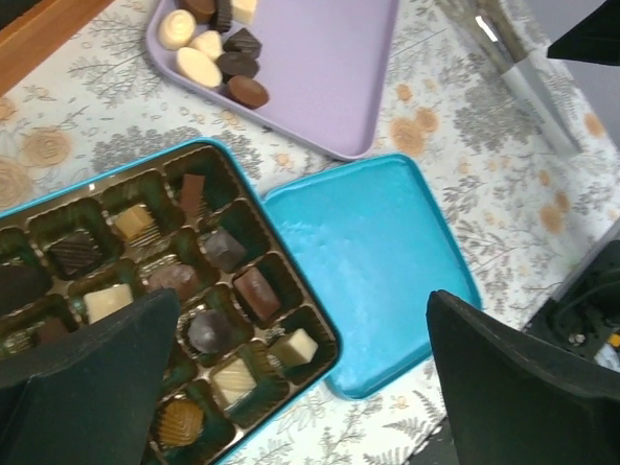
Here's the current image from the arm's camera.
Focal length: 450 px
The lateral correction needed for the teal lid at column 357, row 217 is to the right.
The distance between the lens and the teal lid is 41.1 cm.
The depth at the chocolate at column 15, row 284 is 25.3 cm.
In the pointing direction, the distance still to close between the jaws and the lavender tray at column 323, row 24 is 38.4 cm.
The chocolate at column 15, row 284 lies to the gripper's left.
